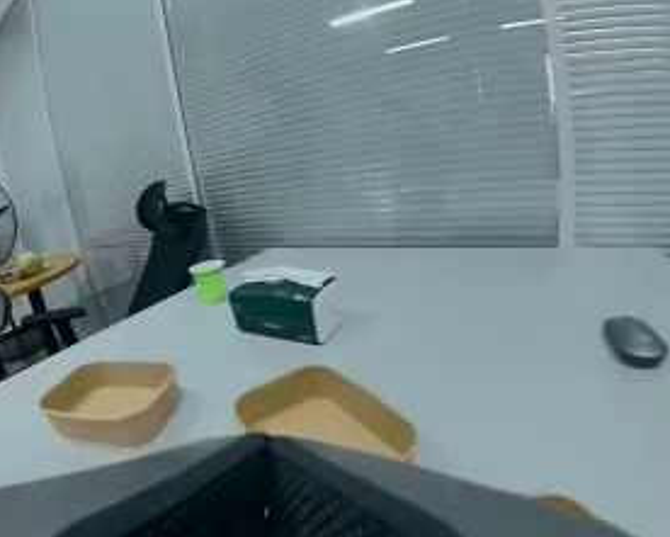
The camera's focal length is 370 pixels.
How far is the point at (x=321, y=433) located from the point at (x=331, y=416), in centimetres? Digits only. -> 2.5
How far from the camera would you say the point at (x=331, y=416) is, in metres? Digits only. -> 0.362
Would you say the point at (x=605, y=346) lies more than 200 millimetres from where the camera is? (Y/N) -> Y
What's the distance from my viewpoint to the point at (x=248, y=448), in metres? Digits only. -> 0.095
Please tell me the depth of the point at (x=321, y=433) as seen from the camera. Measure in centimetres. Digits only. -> 34.0
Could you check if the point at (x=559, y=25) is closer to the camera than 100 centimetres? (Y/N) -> Y
